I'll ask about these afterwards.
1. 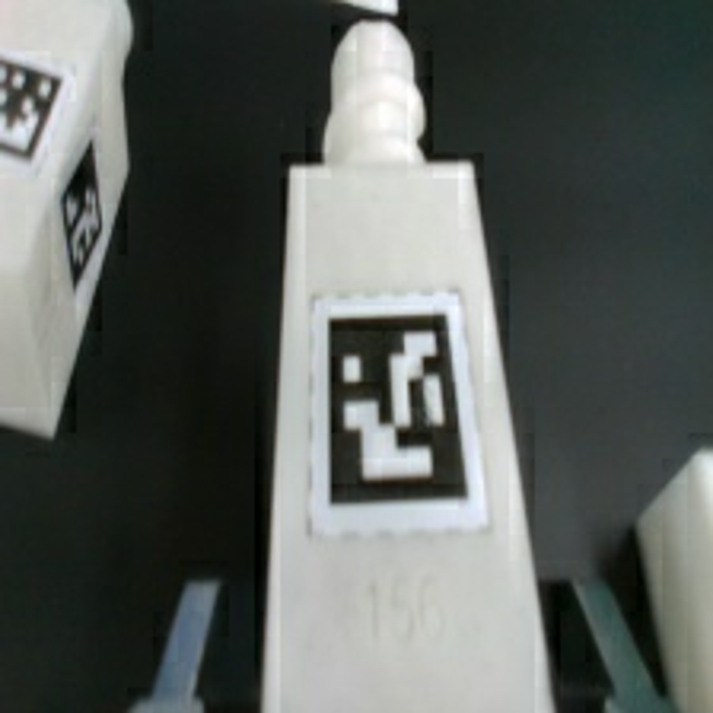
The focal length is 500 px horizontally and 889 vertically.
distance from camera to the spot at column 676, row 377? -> 0.191 m.
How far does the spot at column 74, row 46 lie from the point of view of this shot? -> 0.150 m.
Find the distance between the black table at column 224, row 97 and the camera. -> 0.200 m.
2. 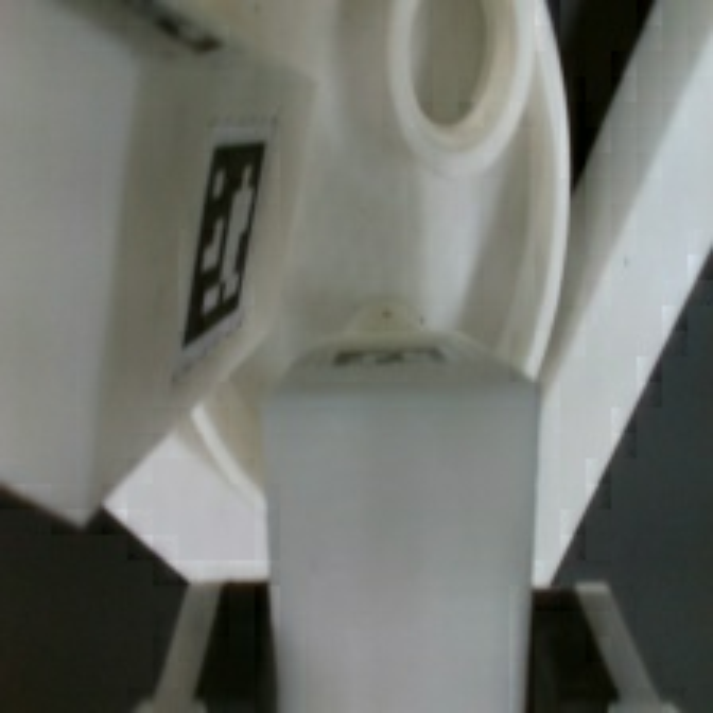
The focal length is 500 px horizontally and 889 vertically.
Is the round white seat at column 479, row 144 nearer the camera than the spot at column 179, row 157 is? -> No.
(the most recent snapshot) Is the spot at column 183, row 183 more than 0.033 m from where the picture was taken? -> Yes.
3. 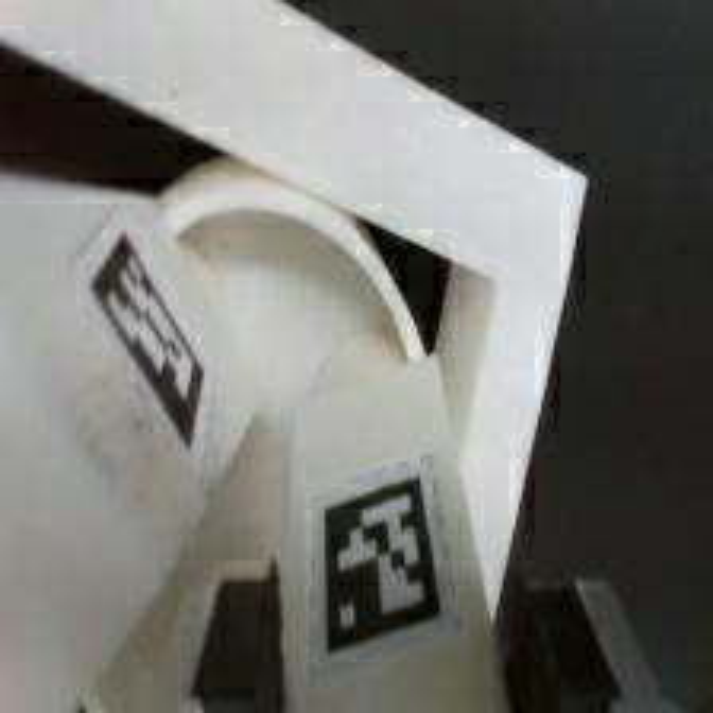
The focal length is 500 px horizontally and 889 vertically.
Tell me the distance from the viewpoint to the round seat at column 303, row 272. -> 0.142 m.
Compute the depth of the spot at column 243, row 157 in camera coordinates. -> 0.115 m.
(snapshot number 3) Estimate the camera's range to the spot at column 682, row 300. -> 0.181 m.
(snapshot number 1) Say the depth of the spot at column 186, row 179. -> 0.184 m.
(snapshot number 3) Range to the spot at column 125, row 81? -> 0.107 m.
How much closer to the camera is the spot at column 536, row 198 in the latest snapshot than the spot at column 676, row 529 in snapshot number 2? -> 0.041 m.
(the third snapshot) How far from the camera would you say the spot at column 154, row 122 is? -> 0.136 m.
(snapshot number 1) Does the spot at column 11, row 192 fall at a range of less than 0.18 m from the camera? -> Yes.
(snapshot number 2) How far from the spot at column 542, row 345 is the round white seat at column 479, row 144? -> 0.033 m.
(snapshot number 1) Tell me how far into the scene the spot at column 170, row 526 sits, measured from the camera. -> 0.144 m.
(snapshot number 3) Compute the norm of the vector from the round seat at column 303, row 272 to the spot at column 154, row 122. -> 0.046 m.
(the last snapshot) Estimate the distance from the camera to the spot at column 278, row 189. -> 0.118 m.
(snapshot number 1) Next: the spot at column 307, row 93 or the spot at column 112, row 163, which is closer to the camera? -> The spot at column 112, row 163.
